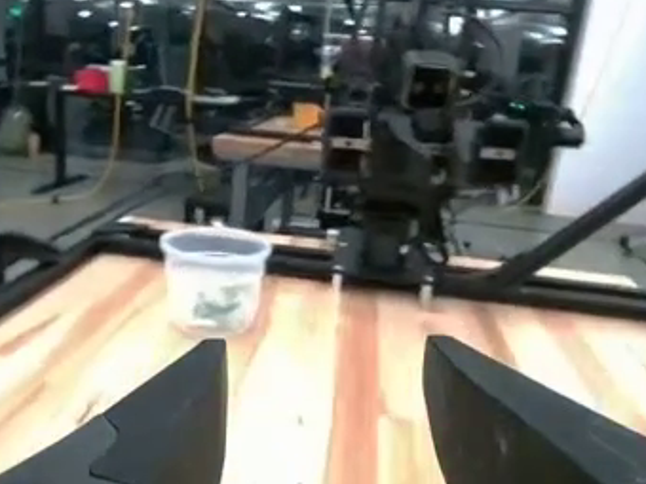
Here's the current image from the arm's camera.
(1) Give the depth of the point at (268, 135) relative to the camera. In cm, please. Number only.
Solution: 211
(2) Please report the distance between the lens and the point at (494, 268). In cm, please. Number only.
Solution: 78
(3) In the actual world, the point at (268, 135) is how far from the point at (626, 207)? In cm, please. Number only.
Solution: 152
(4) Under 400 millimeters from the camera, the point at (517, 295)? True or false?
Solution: false
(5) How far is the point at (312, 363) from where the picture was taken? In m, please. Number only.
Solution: 0.55
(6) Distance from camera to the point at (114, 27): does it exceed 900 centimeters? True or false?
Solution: false
